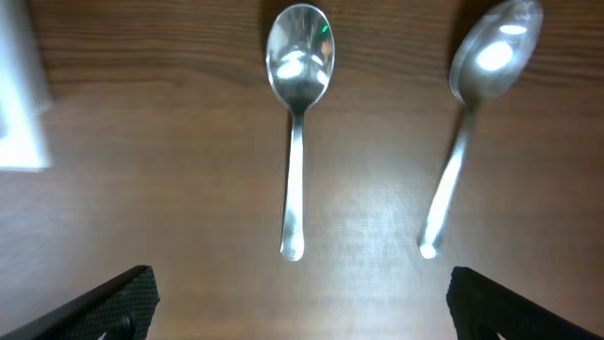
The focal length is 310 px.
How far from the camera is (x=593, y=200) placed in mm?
255

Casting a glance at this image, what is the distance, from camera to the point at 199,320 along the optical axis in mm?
294

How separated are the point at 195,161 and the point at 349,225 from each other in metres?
0.13

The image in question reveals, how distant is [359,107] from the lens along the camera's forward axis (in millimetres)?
218

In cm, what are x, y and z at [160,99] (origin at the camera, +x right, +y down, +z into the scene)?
(-9.6, -4.8, 21.1)

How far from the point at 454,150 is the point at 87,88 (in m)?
0.27

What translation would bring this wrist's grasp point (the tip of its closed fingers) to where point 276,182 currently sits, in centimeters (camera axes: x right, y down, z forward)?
(-1.7, -2.4, 14.4)

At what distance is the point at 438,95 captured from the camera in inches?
8.52

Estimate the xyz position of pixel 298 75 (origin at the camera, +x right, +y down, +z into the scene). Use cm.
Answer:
(0.0, -5.9, 19.4)

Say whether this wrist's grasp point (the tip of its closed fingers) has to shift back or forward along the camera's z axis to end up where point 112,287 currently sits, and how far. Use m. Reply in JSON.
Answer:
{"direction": "back", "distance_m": 0.019}

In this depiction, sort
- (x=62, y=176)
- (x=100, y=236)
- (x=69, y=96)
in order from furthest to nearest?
(x=100, y=236), (x=62, y=176), (x=69, y=96)

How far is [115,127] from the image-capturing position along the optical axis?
0.22m

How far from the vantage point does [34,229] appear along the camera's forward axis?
0.815 feet

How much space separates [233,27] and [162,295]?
23.8 cm

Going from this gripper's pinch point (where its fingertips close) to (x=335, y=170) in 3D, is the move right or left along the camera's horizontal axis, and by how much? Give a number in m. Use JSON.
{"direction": "right", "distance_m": 0.028}

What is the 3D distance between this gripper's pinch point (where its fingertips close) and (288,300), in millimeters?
213

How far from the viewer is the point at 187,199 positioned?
0.795ft

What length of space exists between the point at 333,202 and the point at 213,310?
0.519 ft

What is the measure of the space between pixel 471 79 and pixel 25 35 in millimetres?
289

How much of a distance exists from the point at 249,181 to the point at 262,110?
0.06 meters

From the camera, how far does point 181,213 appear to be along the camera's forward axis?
0.811 feet

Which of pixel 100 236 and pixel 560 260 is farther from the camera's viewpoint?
pixel 560 260

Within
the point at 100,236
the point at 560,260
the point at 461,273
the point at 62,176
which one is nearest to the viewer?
the point at 461,273

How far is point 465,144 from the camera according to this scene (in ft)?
0.76

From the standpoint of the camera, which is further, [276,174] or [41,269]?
[41,269]

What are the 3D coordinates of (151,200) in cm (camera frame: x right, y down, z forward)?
(-11.7, 2.5, 24.2)

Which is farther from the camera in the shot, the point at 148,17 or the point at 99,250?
the point at 99,250
